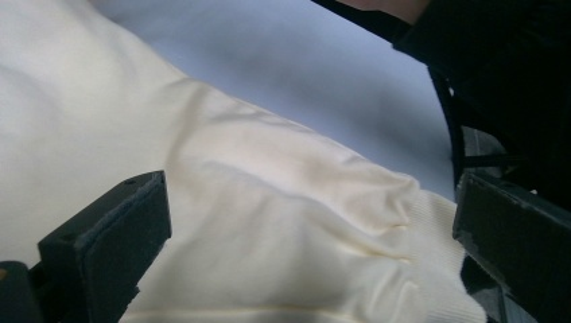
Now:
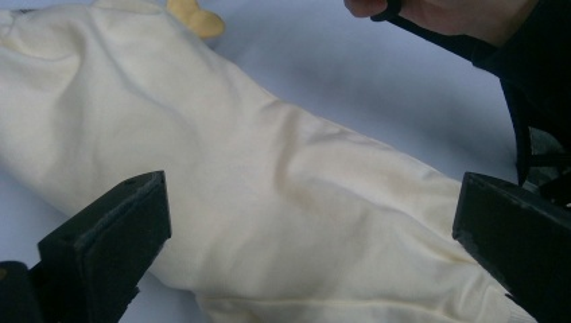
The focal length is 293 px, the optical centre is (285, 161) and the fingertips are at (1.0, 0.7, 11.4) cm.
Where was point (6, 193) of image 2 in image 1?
out of view
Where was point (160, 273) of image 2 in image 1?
out of view
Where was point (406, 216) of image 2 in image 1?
[321, 206]
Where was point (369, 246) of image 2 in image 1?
[263, 240]
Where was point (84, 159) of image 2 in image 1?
out of view
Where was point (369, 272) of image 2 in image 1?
[257, 272]
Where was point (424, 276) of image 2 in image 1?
[330, 274]
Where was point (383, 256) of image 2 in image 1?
[278, 251]
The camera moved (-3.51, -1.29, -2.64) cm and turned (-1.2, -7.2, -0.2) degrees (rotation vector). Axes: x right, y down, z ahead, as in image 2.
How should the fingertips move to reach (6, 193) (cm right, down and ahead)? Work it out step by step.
Same point in image 1: out of view, so can't triangulate
Estimated depth ≈ 16.2 cm
Right of the camera ≈ -15.6 cm
Down from the camera ≈ 1.8 cm
From the fingertips = (right, down, depth) - fingertips = (-15.6, 1.8, 16.2) - (1.0, 0.7, 11.4) = (-16.6, 1.1, 4.8) cm
Is that point where the fingertips would close? no
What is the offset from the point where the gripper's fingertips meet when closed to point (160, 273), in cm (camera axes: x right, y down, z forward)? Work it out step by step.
Same point in image 1: out of view, so can't triangulate
Estimated depth ≈ 14.2 cm
Right of the camera = (x - centre x) × depth / focal length = (160 - 285) × 14.2 / 293 = -6.1 cm
Down from the camera = (y - centre y) × depth / focal length = (273 - 161) × 14.2 / 293 = 5.4 cm
From the fingertips = (right, down, depth) - fingertips = (-6.1, 5.4, 14.2) - (1.0, 0.7, 11.4) = (-7.1, 4.7, 2.8) cm
Is that point where the fingertips would close? no
